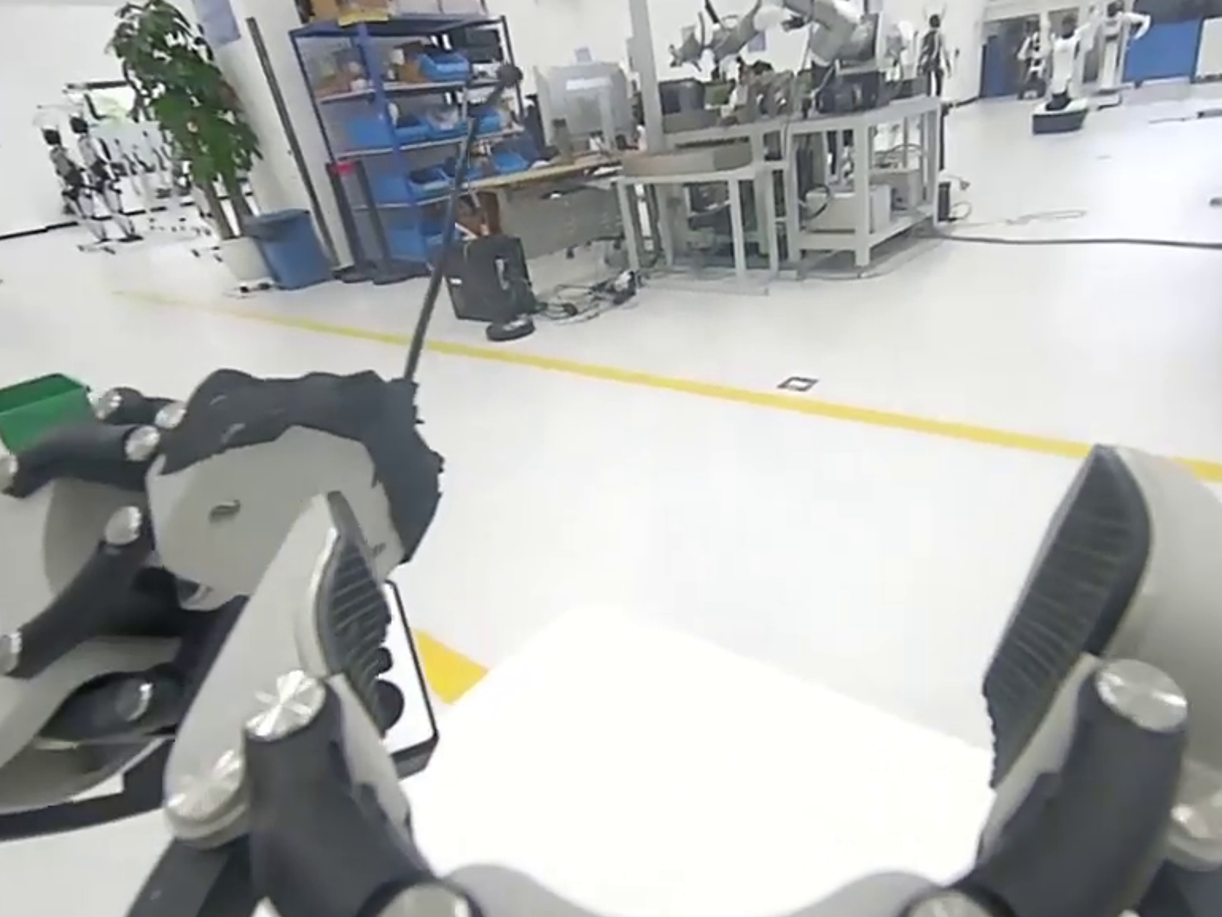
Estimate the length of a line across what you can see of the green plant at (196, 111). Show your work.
Actual span ≈ 50.5 cm
Opposite edges: (162, 130), (233, 91)
Span in the image = √((233 − 162)² + (130 − 91)²) = 81 px
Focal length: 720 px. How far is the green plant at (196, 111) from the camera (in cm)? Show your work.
Distance = focal length × actual span / span in the image = 720 × 50.5 / 81 = 448.9 cm
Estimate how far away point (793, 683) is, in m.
0.510
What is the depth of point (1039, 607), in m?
0.091
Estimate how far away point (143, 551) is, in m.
0.137
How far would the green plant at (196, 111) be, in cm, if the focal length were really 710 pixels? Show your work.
Distance = focal length × actual span / span in the image = 710 × 50.5 / 81 = 442.7 cm
